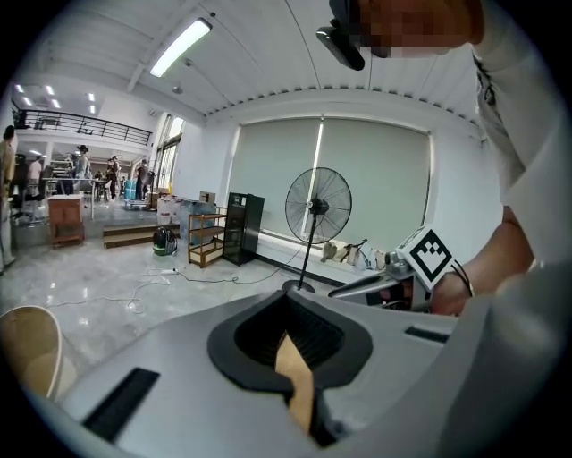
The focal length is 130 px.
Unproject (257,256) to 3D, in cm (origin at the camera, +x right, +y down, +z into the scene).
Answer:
(-46.0, 55.1, 230.2)

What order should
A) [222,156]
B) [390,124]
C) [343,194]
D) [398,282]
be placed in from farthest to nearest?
[222,156], [390,124], [343,194], [398,282]

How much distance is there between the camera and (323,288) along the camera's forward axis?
1.741m

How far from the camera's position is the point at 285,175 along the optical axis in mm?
2217

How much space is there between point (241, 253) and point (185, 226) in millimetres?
1378

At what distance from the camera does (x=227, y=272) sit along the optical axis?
1.707m

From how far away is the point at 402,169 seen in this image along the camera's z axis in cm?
150.8

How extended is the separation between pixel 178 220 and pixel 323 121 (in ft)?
11.991

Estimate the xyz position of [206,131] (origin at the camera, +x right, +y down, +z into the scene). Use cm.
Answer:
(-192.4, -235.4, 267.5)

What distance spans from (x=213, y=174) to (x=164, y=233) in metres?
1.609

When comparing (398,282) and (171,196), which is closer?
(398,282)

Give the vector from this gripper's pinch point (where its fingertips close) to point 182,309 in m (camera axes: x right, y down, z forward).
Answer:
(-0.909, 0.697, 0.800)

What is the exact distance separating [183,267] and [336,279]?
2151mm

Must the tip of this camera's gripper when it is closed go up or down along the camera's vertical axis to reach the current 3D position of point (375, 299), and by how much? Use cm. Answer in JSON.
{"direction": "down", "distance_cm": 5.2}

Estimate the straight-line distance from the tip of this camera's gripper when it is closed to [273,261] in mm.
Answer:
2165

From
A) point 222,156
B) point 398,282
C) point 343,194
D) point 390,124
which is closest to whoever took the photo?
point 398,282

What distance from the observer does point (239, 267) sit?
190.0 cm

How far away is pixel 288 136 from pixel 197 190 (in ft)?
7.827

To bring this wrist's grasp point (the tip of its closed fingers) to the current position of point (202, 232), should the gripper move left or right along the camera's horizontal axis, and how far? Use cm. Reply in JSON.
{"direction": "left", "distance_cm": 106.3}

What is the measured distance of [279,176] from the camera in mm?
2262

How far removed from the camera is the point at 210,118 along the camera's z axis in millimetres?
2510

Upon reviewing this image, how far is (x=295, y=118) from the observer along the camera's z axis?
6.703ft

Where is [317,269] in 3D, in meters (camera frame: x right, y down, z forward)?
(0.502, 0.665, 1.903)

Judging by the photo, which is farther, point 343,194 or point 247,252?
point 247,252

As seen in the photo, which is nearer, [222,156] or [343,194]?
[343,194]

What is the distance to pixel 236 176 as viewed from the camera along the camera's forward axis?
104.04 inches

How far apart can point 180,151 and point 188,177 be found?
1117 millimetres
